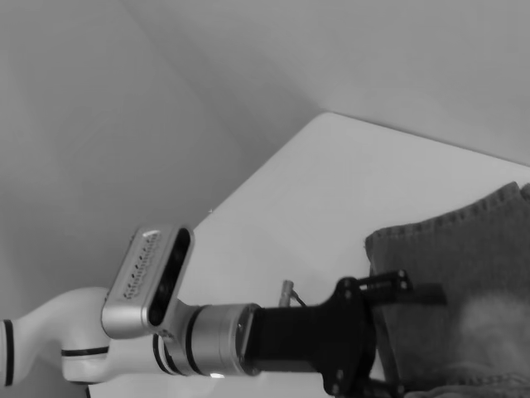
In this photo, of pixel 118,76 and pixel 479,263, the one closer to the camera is pixel 479,263.
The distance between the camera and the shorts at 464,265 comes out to twenty inches.
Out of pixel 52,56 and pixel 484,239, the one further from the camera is pixel 52,56.
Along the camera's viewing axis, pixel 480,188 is twenty-three inches out.
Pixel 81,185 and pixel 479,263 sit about forty-seven inches from each other.
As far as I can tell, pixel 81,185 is fifty-six inches from the camera.
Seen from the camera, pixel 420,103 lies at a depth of twenty-five inches.
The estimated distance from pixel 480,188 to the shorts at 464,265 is four inches.
